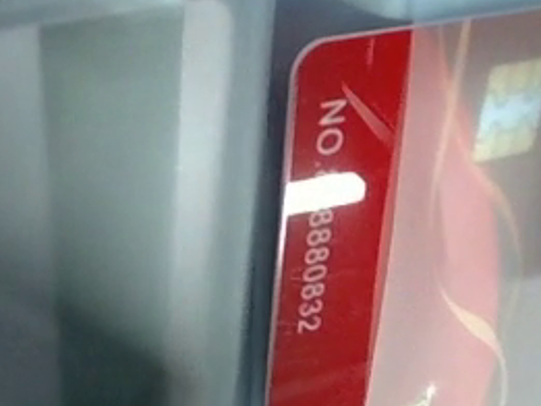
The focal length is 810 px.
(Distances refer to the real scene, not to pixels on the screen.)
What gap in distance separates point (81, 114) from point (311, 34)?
21 millimetres

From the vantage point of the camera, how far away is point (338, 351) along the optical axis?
0.092 metres

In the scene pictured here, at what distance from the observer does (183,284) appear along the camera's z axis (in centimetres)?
7.9

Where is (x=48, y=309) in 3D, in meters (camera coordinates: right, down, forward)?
(-0.020, 0.010, 0.073)

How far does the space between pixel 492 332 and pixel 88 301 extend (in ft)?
0.178

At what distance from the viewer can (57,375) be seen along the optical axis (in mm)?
77

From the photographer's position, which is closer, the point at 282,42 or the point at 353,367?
the point at 282,42

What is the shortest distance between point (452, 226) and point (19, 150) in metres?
0.049

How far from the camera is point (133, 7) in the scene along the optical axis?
0.208 feet

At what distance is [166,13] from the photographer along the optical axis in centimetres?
6.5

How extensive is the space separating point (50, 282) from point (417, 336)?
0.046 m

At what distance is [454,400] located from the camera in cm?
10.9

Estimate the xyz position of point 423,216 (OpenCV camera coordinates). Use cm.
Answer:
(1.6, 0.1, 8.8)

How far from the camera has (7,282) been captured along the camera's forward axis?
0.069 m

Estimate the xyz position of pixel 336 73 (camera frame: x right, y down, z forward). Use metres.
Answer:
(0.006, -0.012, 0.074)

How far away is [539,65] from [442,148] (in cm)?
1.3

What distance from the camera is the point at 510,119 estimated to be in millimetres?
88

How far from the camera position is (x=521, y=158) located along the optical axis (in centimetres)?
9.2

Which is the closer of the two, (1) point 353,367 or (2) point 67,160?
(2) point 67,160
